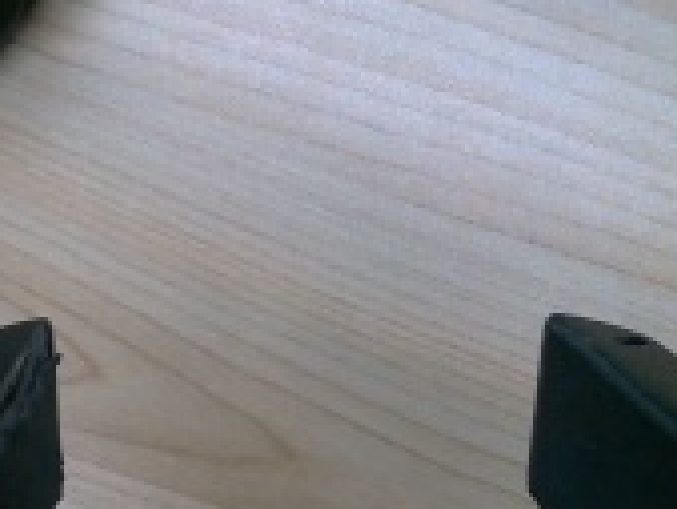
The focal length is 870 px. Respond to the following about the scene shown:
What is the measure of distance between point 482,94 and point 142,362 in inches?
3.33

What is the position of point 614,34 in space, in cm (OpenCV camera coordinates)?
(5.4, -4.3, 18.4)

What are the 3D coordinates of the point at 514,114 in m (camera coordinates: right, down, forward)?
(0.034, -0.027, 0.178)

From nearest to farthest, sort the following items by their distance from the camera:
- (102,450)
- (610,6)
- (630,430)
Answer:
(630,430) → (102,450) → (610,6)

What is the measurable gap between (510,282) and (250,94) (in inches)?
2.45

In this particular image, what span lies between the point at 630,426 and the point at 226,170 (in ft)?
0.34

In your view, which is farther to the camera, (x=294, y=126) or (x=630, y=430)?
(x=294, y=126)

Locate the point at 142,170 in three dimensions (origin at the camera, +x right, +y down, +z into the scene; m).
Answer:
(-0.038, -0.016, 0.167)

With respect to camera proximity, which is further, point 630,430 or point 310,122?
point 310,122

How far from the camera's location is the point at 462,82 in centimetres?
17.8

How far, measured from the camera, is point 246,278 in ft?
0.54

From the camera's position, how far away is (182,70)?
172mm

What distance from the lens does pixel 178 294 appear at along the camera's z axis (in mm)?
164

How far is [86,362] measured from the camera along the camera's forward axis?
0.16 meters

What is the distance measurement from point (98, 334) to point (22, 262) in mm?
20

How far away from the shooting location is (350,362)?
16.6 centimetres

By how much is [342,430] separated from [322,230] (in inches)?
1.51

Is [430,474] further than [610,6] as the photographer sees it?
No

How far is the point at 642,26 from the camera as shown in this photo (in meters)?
0.18

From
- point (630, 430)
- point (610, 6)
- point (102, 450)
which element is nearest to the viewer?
point (630, 430)

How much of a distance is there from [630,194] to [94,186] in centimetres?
10.4

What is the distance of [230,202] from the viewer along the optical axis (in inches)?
6.62

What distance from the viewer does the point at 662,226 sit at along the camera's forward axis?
0.583ft
